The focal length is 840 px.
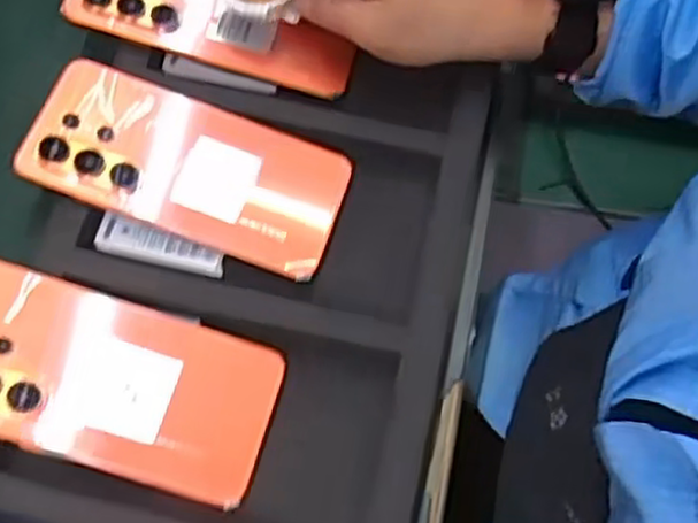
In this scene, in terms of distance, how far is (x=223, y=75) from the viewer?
0.489m

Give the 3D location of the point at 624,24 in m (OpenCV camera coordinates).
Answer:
(0.142, -0.122, 0.420)

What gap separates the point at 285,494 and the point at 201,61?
249mm

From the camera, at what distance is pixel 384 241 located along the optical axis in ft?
1.478

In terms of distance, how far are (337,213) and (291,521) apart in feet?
0.520

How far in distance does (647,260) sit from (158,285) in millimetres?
242

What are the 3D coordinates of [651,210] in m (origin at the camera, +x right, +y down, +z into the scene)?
(0.264, -0.045, 0.723)

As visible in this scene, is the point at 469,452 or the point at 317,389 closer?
the point at 317,389

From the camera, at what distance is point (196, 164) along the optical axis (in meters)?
0.455

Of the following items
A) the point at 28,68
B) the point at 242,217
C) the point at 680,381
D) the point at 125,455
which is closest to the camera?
the point at 680,381

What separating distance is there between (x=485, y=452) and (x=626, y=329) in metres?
0.197

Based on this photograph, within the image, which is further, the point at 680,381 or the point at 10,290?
the point at 10,290

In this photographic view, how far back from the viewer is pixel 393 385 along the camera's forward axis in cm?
42.8

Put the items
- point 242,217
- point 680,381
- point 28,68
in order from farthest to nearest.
point 28,68 > point 242,217 > point 680,381

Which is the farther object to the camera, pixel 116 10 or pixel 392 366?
pixel 116 10

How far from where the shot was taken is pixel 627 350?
0.348 m

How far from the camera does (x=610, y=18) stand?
42.6 cm

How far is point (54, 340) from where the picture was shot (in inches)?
16.28

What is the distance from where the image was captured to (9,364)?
16.00 inches

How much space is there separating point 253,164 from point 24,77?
0.609ft

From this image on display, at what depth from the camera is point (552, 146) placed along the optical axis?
747 mm

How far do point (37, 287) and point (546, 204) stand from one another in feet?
1.527

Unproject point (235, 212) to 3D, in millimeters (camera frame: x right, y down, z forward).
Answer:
(-61, -27, 452)
